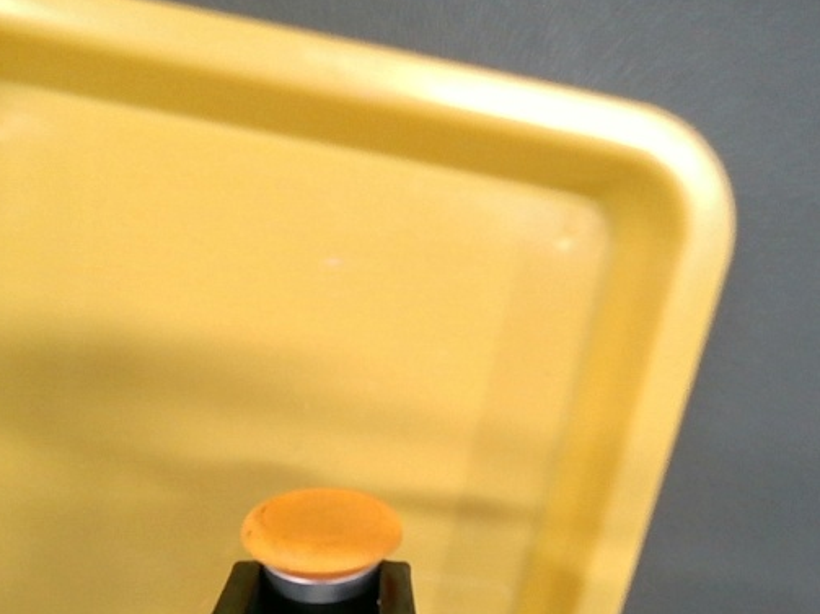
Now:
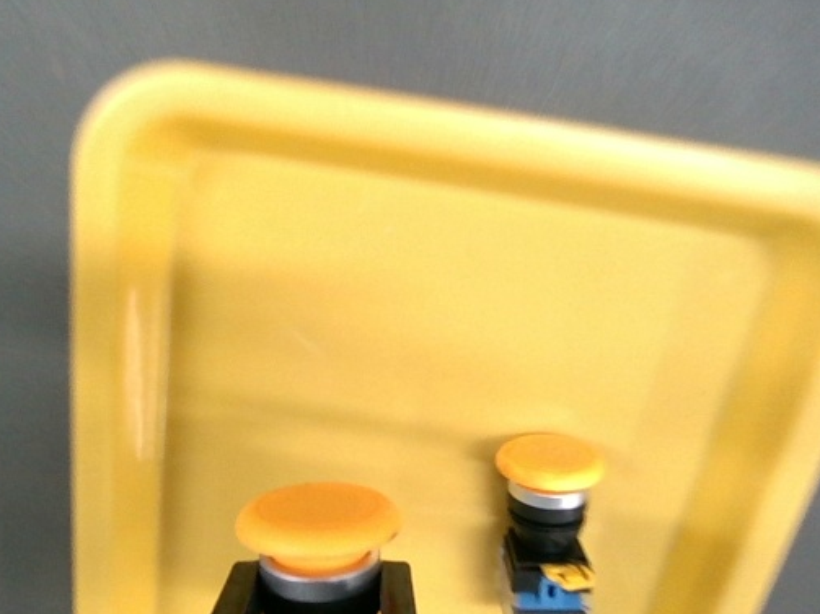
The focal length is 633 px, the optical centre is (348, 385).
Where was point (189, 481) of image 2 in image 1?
out of view
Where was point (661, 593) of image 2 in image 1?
[523, 610]
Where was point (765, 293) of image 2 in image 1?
[610, 257]
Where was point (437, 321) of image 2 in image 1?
[254, 286]
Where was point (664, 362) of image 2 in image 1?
[509, 336]
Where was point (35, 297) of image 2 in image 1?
out of view
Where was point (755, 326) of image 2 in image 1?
[603, 294]
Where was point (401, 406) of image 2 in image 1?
[217, 386]
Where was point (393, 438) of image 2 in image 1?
[209, 426]
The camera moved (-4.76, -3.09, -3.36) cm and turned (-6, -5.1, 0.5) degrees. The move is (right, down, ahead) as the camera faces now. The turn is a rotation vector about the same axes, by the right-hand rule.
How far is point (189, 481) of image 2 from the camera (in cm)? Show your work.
Same point in image 1: out of view, so can't triangulate
Estimated depth: about 27.3 cm
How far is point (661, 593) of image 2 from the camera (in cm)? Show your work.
Same point in image 1: (523, 610)
Lens distortion: small
With the camera's turn undone = (523, 610) rotated by (6, 5.1, -0.5) degrees = (581, 541)
Disparity in x = 581 - 661 = -80 px
Pixels from centre = 581 - 348 = 233 px
Depth = (focal length * move right - pixels from centre * move ahead) / disparity = (633 * (-4.76) - 233 * (-3.36)) / (-80) = (-3013.08 - (-782.88)) / (-80) = -2230.2 / (-80) = 27.9 cm
